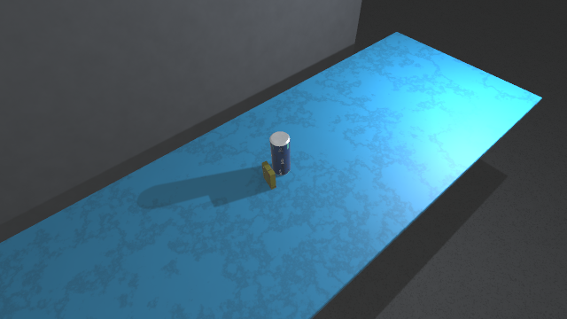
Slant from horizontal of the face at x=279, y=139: 2 deg
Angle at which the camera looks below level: 51 deg
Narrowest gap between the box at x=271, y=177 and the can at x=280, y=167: 18 mm
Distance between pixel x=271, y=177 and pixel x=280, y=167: 54 mm
